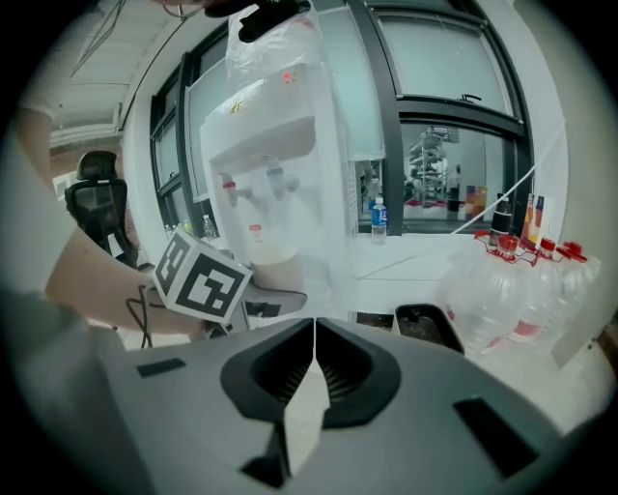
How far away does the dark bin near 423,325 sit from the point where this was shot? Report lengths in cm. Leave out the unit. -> 44.6
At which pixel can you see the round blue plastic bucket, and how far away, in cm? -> No round blue plastic bucket in this image.
